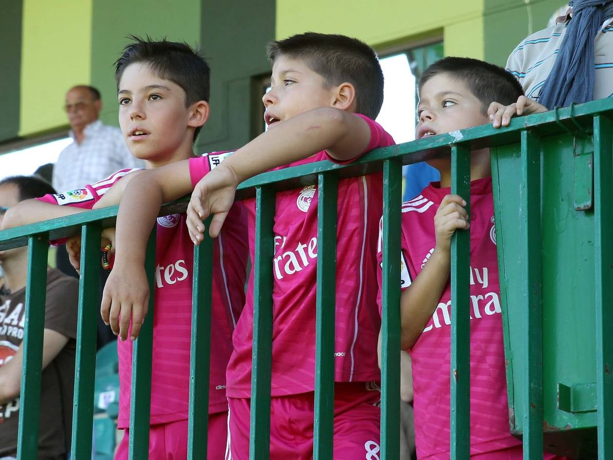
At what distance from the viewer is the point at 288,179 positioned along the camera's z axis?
5.28 meters

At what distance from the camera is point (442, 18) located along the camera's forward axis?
11.6m

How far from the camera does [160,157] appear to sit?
6.79 metres

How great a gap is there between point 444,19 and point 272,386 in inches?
245

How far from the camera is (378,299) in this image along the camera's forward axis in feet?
18.4

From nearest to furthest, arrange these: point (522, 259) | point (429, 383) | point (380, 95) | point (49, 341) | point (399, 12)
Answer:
point (522, 259)
point (429, 383)
point (380, 95)
point (49, 341)
point (399, 12)

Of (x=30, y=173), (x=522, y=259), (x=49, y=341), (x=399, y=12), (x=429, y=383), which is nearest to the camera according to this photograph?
(x=522, y=259)

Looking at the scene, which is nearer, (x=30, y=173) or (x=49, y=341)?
(x=49, y=341)

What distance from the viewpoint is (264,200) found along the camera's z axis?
5.40m

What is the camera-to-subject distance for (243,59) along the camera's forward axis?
13306 mm

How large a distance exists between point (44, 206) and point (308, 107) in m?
0.88

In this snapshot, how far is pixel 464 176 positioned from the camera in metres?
4.84

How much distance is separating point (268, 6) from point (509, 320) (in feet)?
28.3

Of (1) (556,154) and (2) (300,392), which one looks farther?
(2) (300,392)

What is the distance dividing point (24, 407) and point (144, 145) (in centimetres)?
112

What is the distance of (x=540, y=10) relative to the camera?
10722 mm

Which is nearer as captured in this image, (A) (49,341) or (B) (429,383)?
(B) (429,383)

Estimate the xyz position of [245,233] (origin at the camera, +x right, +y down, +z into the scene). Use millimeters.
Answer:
(-186, 12, 6442)

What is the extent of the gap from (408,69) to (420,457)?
6.87 metres

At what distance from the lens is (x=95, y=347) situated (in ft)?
19.2

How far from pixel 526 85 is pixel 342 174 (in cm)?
147

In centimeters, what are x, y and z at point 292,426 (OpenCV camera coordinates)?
(-4, 52, 554)

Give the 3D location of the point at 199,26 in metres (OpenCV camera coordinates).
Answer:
(-0.70, -1.33, 13.81)
